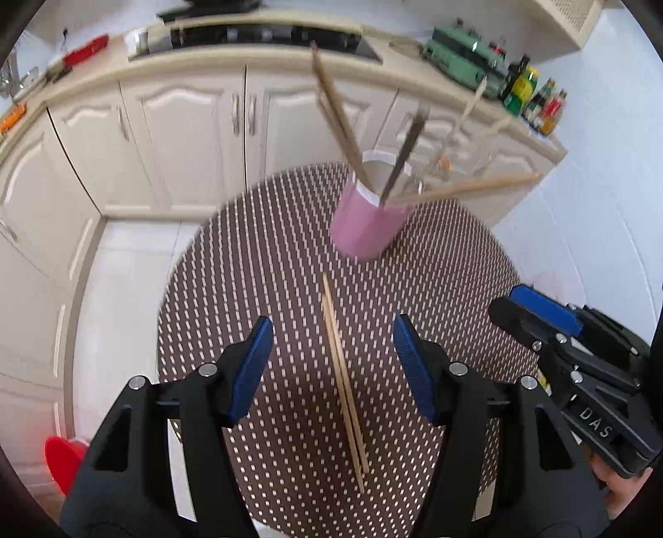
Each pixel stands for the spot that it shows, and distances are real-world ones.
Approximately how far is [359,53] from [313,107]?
22.0 cm

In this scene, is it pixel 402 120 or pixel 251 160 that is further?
pixel 251 160

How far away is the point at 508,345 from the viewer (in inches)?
12.14

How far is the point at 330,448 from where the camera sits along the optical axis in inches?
8.05

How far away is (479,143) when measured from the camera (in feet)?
2.32

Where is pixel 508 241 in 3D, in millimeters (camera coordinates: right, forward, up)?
(876, 1063, 71)

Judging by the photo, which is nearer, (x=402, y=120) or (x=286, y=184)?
(x=286, y=184)

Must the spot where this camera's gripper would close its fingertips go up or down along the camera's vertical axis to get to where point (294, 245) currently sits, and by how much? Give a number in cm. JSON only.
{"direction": "up", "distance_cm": 4.8}

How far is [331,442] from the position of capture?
20.9 centimetres

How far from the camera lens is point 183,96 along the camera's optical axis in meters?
0.51

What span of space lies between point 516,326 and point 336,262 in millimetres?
231

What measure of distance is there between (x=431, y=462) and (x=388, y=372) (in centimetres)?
13.3

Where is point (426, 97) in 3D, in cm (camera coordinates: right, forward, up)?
(25.6, 57.4, 43.6)

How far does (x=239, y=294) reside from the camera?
26.8 cm

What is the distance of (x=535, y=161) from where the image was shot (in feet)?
2.44

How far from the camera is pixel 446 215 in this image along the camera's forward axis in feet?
1.34

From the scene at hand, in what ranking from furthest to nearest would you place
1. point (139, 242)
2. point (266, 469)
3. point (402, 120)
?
1. point (139, 242)
2. point (402, 120)
3. point (266, 469)

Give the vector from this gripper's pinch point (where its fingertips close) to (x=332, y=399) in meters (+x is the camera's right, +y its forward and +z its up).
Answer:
(-0.001, 0.103, -0.114)

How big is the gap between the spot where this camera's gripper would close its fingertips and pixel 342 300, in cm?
16.4

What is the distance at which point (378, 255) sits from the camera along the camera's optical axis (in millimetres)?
326

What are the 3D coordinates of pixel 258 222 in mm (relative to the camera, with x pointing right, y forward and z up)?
(-96, 319, 43)

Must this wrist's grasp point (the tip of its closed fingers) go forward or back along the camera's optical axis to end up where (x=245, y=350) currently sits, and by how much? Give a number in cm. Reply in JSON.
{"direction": "back", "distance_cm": 4.2}

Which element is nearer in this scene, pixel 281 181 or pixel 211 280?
pixel 211 280

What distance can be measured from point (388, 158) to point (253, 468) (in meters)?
0.36

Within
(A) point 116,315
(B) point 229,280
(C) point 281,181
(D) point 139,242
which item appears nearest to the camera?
(B) point 229,280

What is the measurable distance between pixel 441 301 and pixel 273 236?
0.24 meters

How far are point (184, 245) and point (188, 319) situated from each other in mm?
904
